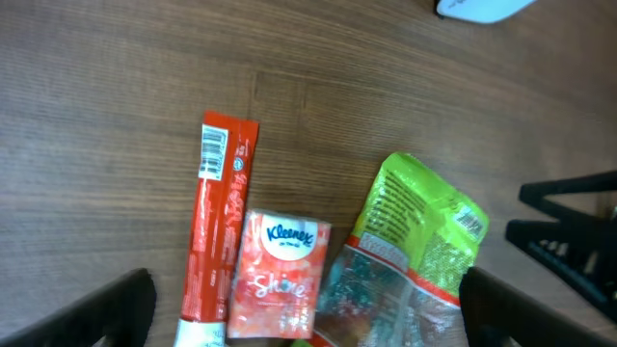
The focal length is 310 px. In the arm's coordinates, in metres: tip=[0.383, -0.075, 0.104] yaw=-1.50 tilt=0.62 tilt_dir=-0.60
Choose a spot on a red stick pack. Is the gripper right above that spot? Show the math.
Red stick pack: pixel (228, 133)
Where the gripper would land: (240, 233)
Error right in the image ≈ -0.006 m
Error up in the image ≈ 0.062 m
Image right, in the arm's axes = (cos(yaw), sin(yaw)) = (cos(-1.50), sin(-1.50)) = (0.071, -0.997)
Image up, in the arm's axes = (-sin(yaw), cos(yaw)) = (0.997, 0.071)
Move = error right · image right + error up · image up = -0.006 · (0.071, -0.997) + 0.062 · (0.997, 0.071) = (0.061, 0.010) m
New position = tip + move = (0.383, -0.075) + (0.061, 0.010) = (0.444, -0.065) m
Distance to move = √(0.061² + 0.010²) = 0.062 m
Lined up (within 0.02 m)? 0.062 ≥ 0.02, so no
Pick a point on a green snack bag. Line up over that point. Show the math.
Green snack bag: pixel (388, 305)
Where the gripper would land: (240, 233)
Error right in the image ≈ 0.103 m
Error up in the image ≈ -0.055 m
Image right, in the arm's axes = (cos(yaw), sin(yaw)) = (cos(-1.50), sin(-1.50)) = (0.071, -0.997)
Image up, in the arm's axes = (-sin(yaw), cos(yaw)) = (0.997, 0.071)
Move = error right · image right + error up · image up = 0.103 · (0.071, -0.997) + (-0.055) · (0.997, 0.071) = (-0.048, -0.107) m
New position = tip + move = (0.383, -0.075) + (-0.048, -0.107) = (0.335, -0.182) m
Distance to move = √((-0.048)² + (-0.107)²) = 0.117 m
Lined up before moving (within 0.02 m)? 0.117 ≥ 0.02, so no
